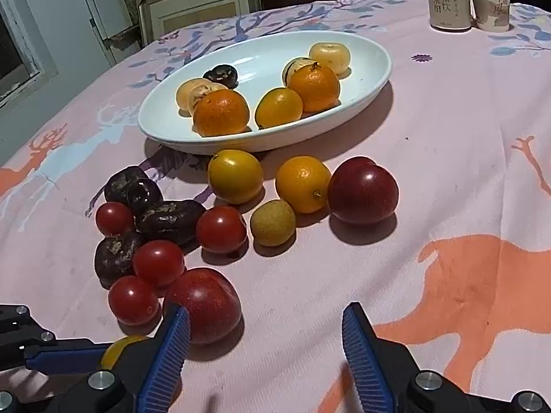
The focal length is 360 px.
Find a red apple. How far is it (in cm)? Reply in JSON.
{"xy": [211, 300], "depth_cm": 16.3}
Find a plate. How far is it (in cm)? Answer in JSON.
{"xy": [259, 60], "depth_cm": 42.6}
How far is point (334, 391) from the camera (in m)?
0.144
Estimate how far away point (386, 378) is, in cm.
8.0
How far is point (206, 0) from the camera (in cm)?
134.7
